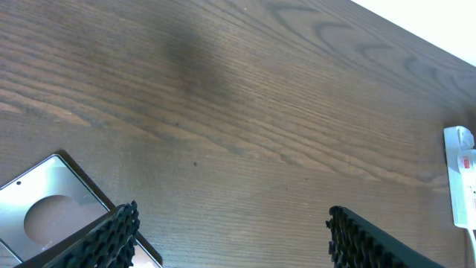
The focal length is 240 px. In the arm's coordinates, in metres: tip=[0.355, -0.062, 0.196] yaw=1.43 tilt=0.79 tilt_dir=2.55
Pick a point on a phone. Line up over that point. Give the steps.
Phone: pixel (53, 201)
Spot straight below the gripper: (166, 201)
Gap right in the picture ≈ -0.105 m
Gap up in the picture ≈ 0.000 m
Picture right, in the arm's axes = (cos(yaw), sin(yaw)) = (cos(1.43), sin(1.43)) = (0.140, 0.990)
Picture up, in the arm's axes = (-sin(yaw), cos(yaw)) = (-0.990, 0.140)
Move = gap right × picture right + gap up × picture up = -0.105 × (0.140, 0.990) + 0.000 × (-0.990, 0.140) = (-0.015, -0.104) m
Goal = tip + move = (0.355, -0.062) + (-0.015, -0.104) = (0.340, -0.166) m
Distance to move = √((-0.015)² + (-0.104)²) = 0.105 m
Lined up to begin with (within 0.02 m)? 0.105 ≥ 0.02, so no
